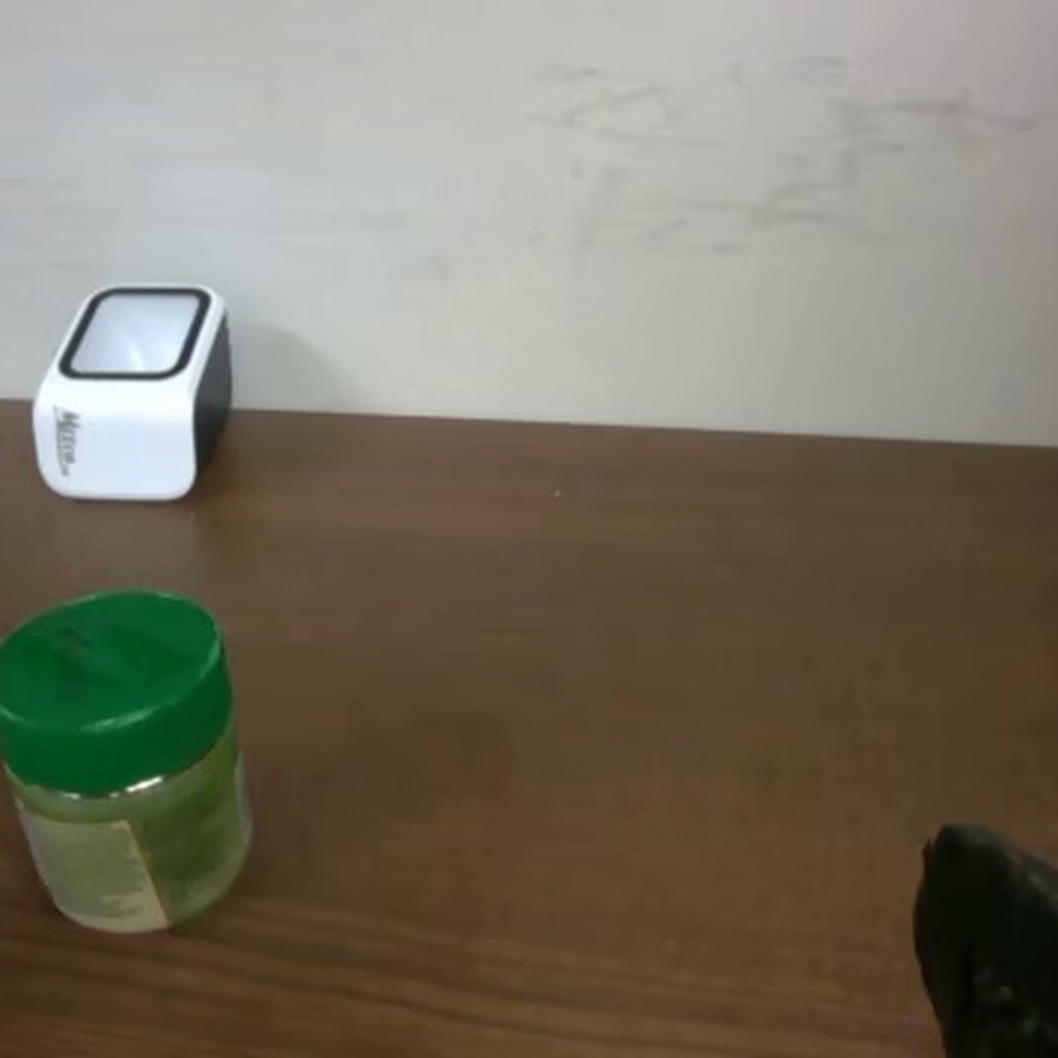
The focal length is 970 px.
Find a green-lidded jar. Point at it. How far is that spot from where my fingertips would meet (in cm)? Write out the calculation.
Where the fingertips would meet: at (417, 873), depth ≈ 9.5 cm
Green-lidded jar: at (108, 676), depth ≈ 26.4 cm
Forward = object depth - fingertip depth = 26.4 - 9.5 = 16.9 cm
Right of the fingertips ≈ -8.5 cm
Down from the fingertips ≈ 0.8 cm
Total distance = √(forward² + right² + down²) = √(16.9² + (-8.5)² + 0.8²) = 18.9 cm
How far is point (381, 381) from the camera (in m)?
0.64
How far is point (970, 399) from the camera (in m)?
0.59
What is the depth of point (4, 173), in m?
0.61
